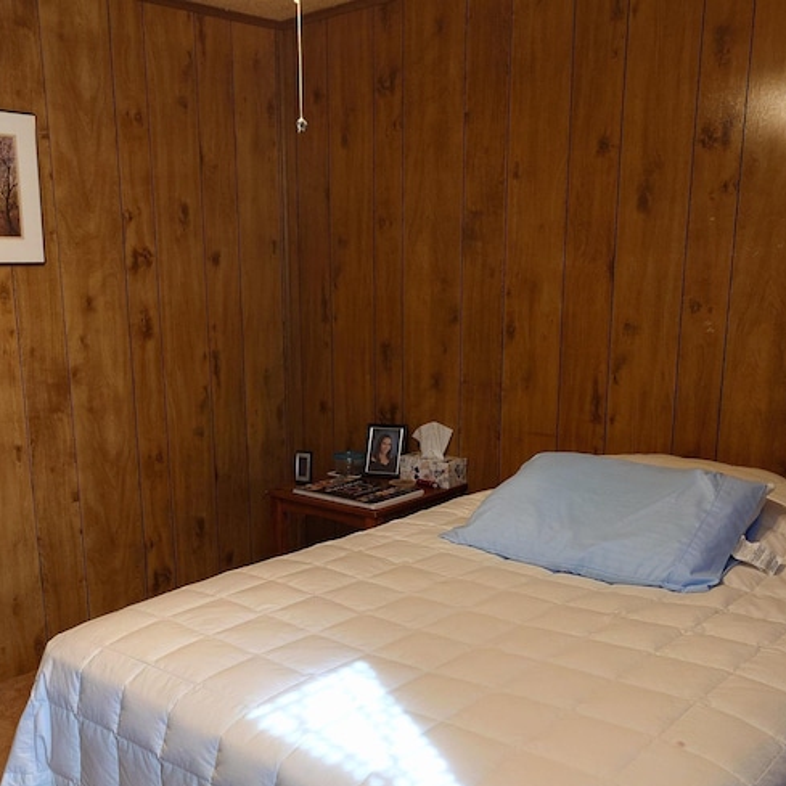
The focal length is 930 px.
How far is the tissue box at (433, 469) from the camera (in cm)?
345.5
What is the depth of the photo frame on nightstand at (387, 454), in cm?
356.2
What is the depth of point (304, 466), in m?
3.713
